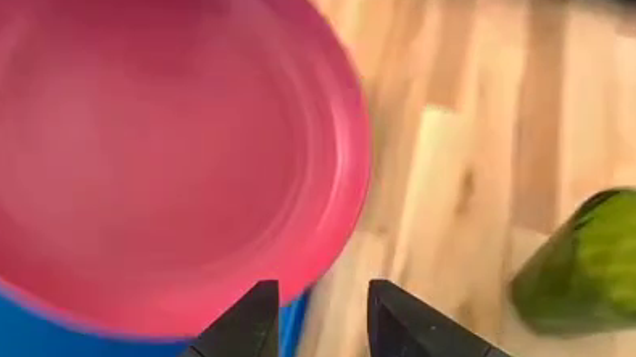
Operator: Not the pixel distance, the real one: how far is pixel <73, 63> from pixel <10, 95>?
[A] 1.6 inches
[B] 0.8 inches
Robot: A
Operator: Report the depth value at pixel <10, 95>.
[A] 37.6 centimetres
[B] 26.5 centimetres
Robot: B
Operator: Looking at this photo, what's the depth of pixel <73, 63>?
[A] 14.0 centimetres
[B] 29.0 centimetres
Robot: B
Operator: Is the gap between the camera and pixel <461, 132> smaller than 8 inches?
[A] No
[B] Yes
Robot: A
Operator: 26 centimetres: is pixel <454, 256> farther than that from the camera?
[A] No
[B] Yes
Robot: B
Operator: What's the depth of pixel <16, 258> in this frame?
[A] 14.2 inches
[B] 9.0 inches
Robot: B
